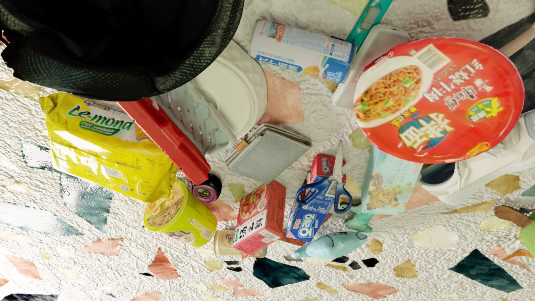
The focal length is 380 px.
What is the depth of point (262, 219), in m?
0.72
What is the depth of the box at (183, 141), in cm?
54.7
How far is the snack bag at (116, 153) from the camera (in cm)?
67.8
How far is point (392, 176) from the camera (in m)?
0.64
